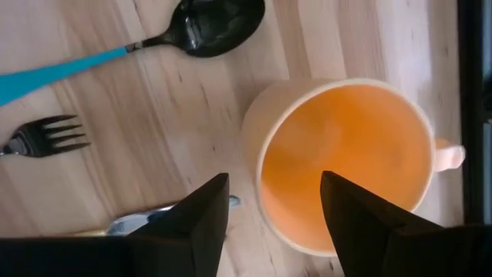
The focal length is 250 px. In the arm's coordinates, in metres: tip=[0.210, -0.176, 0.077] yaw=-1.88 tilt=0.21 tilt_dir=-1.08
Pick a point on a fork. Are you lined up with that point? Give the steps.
Fork: at (33, 142)
Where the gripper would land: (248, 141)
Error right in the picture ≈ -0.151 m
Error up in the picture ≈ 0.002 m
Picture right, in the arm's axes = (cos(yaw), sin(yaw)) = (cos(-1.88), sin(-1.88)) = (-0.304, -0.953)
Picture up, in the arm's axes = (-sin(yaw), cos(yaw)) = (0.953, -0.304)
Move = error right × picture right + error up × picture up = -0.151 × (-0.304, -0.953) + 0.002 × (0.953, -0.304) = (0.048, 0.143) m
New position = tip + move = (0.210, -0.176) + (0.048, 0.143) = (0.258, -0.033) m
Distance to move = √(0.048² + 0.143²) = 0.151 m
Lined up (within 0.02 m)? 0.151 ≥ 0.02, so no
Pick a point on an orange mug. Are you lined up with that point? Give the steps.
Orange mug: at (344, 127)
Where the gripper would land: (248, 141)
Error right in the picture ≈ 0.072 m
Error up in the picture ≈ 0.011 m
Picture right, in the arm's axes = (cos(yaw), sin(yaw)) = (cos(-1.88), sin(-1.88)) = (-0.304, -0.953)
Picture up, in the arm's axes = (-sin(yaw), cos(yaw)) = (0.953, -0.304)
Move = error right × picture right + error up × picture up = 0.072 × (-0.304, -0.953) + 0.011 × (0.953, -0.304) = (-0.011, -0.072) m
New position = tip + move = (0.210, -0.176) + (-0.011, -0.072) = (0.199, -0.248) m
Distance to move = √((-0.011)² + (-0.072)²) = 0.073 m
Lined up (within 0.02 m)? 0.073 ≥ 0.02, so no
